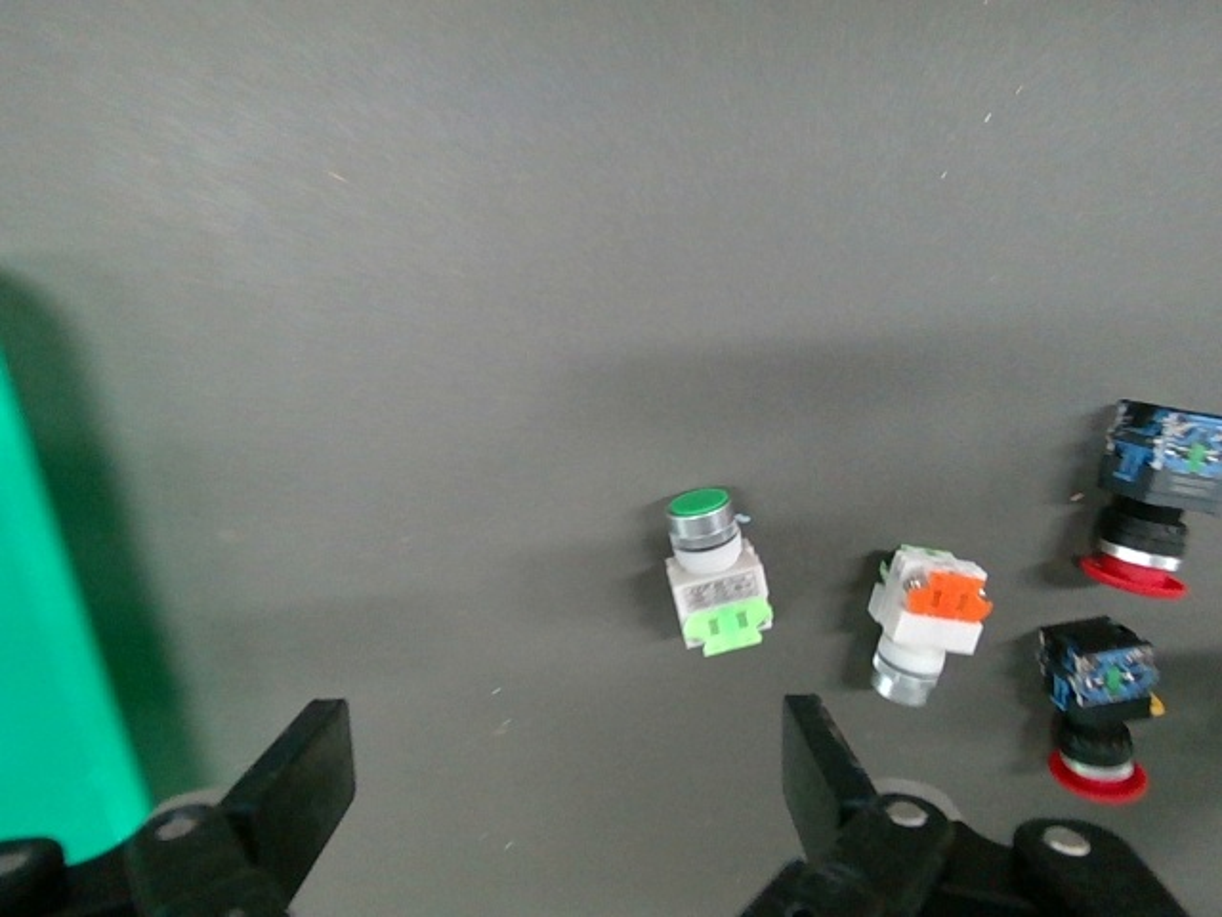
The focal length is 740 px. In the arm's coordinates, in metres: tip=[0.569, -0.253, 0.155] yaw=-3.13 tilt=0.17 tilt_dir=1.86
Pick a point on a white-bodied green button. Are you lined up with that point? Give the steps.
White-bodied green button: pixel (713, 572)
Going straight down, the gripper lands at: (575, 524)
Error right in the image ≈ 0.055 m
Error up in the image ≈ -0.014 m
Image right, in the arm's axes = (cos(yaw), sin(yaw)) = (cos(-3.13), sin(-3.13)) = (-1.000, -0.012)
Image up, in the arm's axes = (-sin(yaw), cos(yaw)) = (0.012, -1.000)
Move = error right · image right + error up · image up = 0.055 · (-1.000, -0.012) + (-0.014) · (0.012, -1.000) = (-0.055, 0.013) m
Target = tip + move = (0.569, -0.253) + (-0.055, 0.013) = (0.514, -0.240) m
Distance to move = √((-0.055)² + 0.013²) = 0.057 m
Lined up (within 0.02 m)? 0.057 ≥ 0.02, so no
